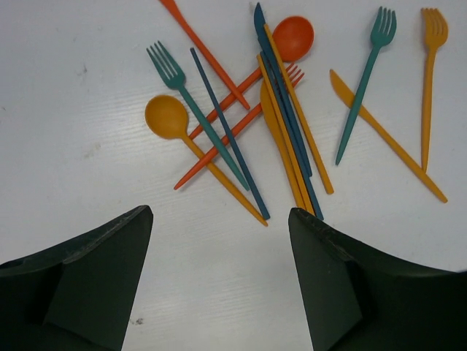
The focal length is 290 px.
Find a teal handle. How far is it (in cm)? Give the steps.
Location: (372, 58)
Opposite edges: (336, 163), (376, 47)
Apparent size = √((376 - 336)² + (163 - 47)²) = 123 px
True size ≈ 13.0 cm
Depth = focal length · true size / apparent size = 290 · 13.0 / 123 = 30.7 cm
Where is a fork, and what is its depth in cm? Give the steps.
Location: (169, 69)
Opposite edges: (154, 46), (235, 176)
Apparent size = √((235 - 154)² + (176 - 46)²) = 153 px
True size ≈ 16.4 cm
Depth = focal length · true size / apparent size = 290 · 16.4 / 153 = 31.1 cm
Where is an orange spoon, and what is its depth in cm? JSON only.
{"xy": [294, 34], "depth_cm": 28.8}
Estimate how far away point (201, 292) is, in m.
0.31
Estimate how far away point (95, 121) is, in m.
0.30
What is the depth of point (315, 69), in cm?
30.5
